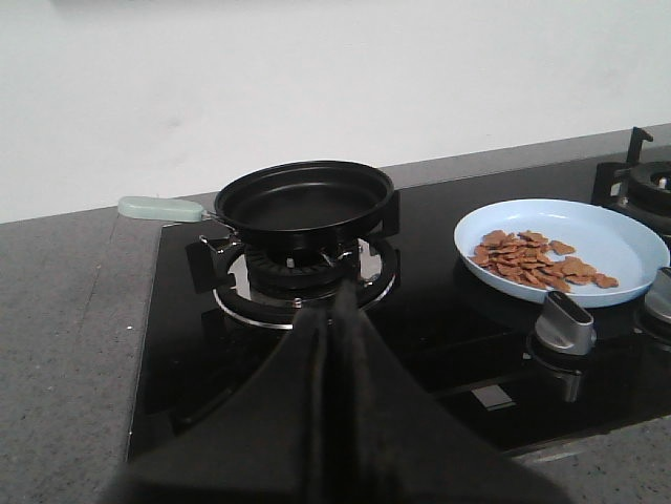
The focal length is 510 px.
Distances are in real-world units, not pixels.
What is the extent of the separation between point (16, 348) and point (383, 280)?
0.32 m

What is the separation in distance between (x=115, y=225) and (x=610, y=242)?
56.6 cm

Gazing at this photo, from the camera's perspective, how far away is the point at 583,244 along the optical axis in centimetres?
50.9

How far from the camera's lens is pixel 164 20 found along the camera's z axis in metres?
0.62

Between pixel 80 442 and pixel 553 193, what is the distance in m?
0.56

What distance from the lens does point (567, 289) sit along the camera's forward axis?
437mm

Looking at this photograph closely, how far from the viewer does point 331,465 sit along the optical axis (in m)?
0.09

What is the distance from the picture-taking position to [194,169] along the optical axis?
2.349 ft

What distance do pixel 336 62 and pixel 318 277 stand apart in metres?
0.36

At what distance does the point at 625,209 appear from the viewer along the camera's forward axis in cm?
56.3

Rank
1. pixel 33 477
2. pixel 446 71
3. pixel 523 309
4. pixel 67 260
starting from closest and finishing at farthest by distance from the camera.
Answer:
pixel 33 477
pixel 523 309
pixel 67 260
pixel 446 71

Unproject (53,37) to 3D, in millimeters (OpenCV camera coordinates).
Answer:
(-329, -223, 604)

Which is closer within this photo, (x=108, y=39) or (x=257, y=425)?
(x=257, y=425)

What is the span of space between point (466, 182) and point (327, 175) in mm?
244

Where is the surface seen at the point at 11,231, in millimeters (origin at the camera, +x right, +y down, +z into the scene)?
(-413, 4, 658)

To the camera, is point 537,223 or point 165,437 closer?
point 165,437

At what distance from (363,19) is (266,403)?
2.211ft

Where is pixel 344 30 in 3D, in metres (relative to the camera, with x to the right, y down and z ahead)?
(0.010, -0.259, 0.678)

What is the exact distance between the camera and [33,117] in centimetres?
63.7

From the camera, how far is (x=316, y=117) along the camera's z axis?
723 mm

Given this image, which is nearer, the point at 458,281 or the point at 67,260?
the point at 458,281

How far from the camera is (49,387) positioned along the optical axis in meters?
0.40

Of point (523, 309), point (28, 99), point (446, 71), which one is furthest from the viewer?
point (446, 71)
